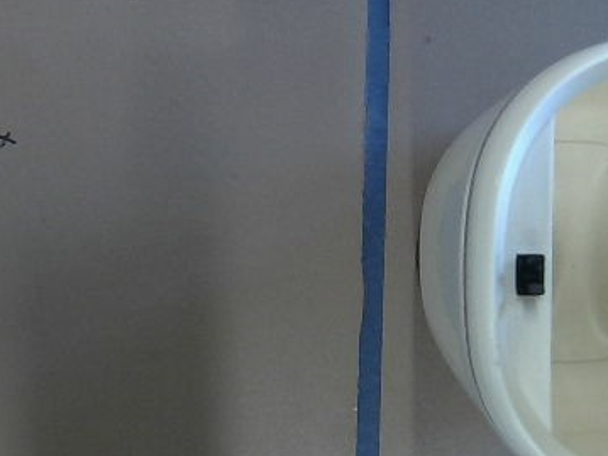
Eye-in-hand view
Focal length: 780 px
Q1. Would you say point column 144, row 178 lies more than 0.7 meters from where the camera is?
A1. No

